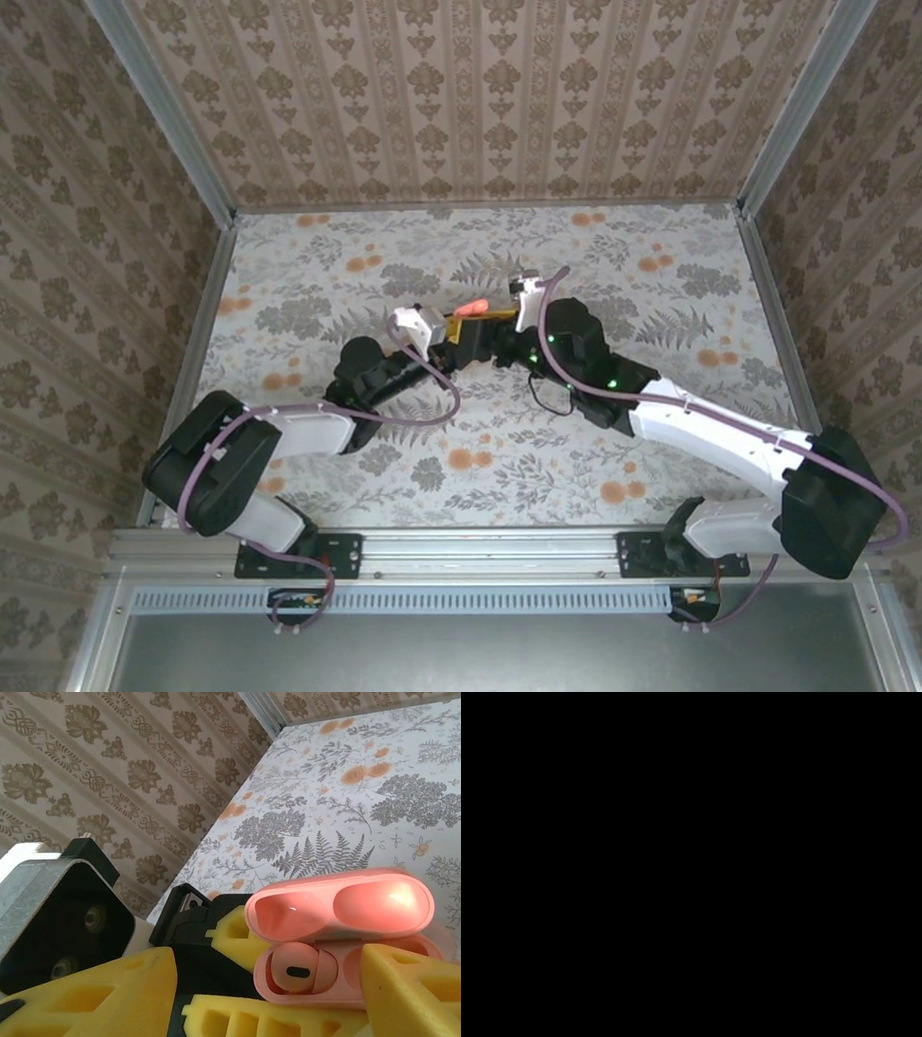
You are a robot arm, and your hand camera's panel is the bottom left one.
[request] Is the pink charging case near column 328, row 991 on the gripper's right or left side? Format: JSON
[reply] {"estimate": "right"}
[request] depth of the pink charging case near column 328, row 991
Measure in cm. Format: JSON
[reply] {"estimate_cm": 9.7}
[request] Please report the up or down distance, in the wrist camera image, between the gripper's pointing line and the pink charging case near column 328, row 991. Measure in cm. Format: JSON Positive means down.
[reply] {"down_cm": 1.2}
